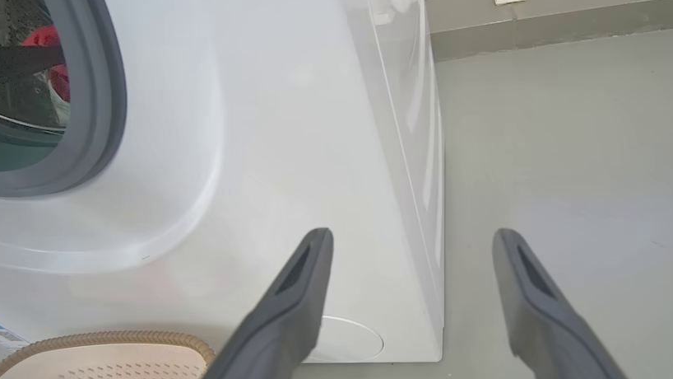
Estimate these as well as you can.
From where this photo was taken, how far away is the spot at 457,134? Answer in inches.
The spot at 457,134 sits about 26.6 in away.

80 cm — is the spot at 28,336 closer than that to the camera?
yes

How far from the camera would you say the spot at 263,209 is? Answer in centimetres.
I'd say 27.3 cm.

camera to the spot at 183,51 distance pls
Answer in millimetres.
222 mm.

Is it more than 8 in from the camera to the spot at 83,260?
yes

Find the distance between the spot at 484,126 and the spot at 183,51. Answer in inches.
Estimated: 22.1 in.

